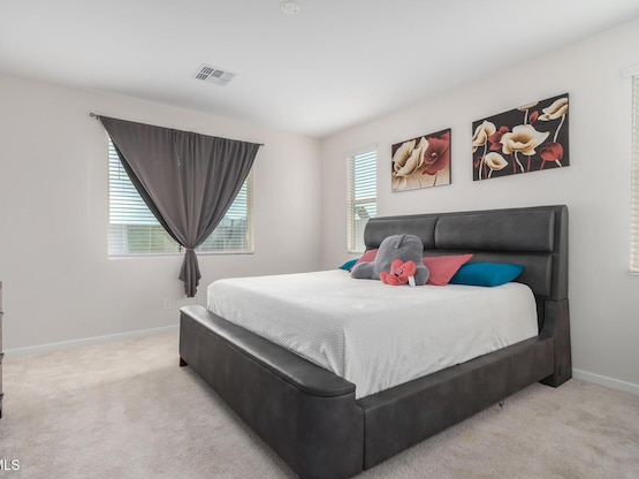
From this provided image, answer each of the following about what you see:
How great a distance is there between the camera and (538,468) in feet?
5.39

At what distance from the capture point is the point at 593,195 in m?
2.65

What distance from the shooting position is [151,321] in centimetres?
377

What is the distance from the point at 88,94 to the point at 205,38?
1.66m

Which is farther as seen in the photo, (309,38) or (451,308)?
(309,38)

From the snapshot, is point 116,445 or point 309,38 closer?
point 116,445

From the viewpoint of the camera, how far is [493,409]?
7.20 feet

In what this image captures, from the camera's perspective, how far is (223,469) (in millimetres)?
1589

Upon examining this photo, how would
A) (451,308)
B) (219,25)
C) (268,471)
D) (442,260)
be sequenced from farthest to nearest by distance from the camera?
(442,260)
(219,25)
(451,308)
(268,471)

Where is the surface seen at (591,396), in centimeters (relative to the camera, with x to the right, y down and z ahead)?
(180, 104, 241)

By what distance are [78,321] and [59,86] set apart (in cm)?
224

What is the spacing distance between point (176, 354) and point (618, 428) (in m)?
3.16

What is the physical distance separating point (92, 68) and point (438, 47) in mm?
2837

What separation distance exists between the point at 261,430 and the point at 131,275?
2669mm

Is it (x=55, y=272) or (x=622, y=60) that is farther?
(x=55, y=272)

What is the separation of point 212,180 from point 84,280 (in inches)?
65.6

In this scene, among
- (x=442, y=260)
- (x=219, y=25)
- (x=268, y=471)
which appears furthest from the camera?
(x=442, y=260)

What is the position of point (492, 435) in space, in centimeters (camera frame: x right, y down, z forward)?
(91, 103, 189)

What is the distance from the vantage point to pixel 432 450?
5.74ft

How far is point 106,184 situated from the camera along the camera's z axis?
3.50 metres

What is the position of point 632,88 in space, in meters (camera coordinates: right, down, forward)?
(2.11, -1.03, 2.48)

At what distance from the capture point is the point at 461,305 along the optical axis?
2.04 metres

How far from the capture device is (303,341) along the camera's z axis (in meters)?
1.72
